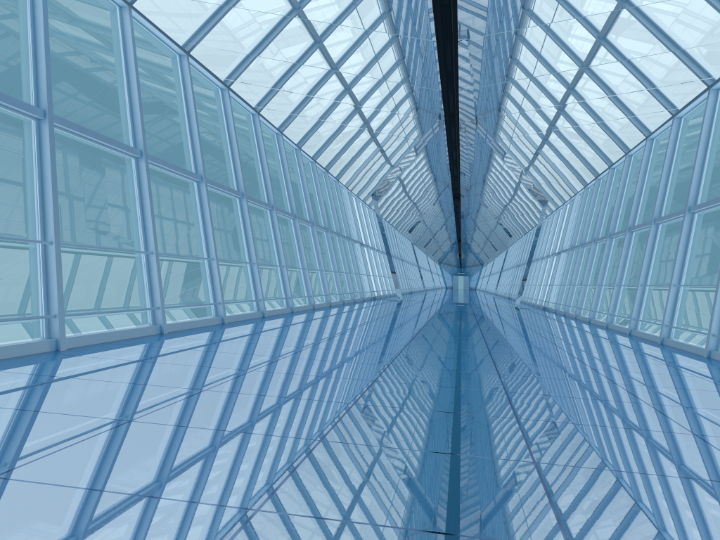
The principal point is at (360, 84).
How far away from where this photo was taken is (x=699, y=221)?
25.8 m

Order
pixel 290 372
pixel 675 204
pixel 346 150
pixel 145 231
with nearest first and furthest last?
1. pixel 290 372
2. pixel 145 231
3. pixel 346 150
4. pixel 675 204

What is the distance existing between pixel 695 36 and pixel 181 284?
93.6ft

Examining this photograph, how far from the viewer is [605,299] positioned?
25.2 metres

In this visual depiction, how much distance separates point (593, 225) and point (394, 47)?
2682 centimetres

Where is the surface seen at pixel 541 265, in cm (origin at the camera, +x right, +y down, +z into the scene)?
(732, 728, 2396)

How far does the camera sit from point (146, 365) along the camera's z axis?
190 inches

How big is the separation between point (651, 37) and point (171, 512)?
7881 millimetres

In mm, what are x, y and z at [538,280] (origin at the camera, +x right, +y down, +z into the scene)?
(7128, 7854, 23806)

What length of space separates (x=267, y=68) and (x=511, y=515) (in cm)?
875

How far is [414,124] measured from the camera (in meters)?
11.6

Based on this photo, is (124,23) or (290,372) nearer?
(290,372)

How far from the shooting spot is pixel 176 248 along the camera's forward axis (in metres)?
32.1

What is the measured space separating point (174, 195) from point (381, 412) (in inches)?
1290

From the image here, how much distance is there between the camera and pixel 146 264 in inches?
297

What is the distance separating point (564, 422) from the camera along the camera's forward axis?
3.61m

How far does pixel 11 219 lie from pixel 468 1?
44686mm

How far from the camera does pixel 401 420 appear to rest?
3412 mm

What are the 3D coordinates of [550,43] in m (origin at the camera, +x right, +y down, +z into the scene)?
(2.47, -0.53, 7.71)

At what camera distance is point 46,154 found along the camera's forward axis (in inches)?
239

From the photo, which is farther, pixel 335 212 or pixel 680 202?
pixel 680 202

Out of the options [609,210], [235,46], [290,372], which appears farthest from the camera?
[609,210]

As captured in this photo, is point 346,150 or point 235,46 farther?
point 346,150
